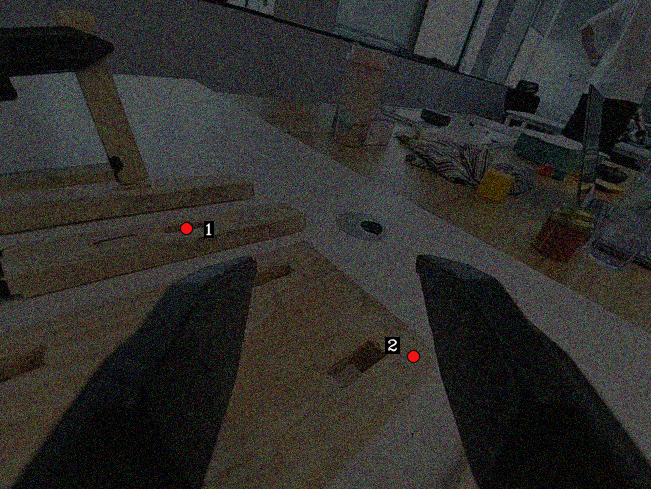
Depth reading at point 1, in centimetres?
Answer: 26.4 cm
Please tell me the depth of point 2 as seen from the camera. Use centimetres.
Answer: 17.8 cm
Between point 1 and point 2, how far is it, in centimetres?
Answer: 20.8 cm
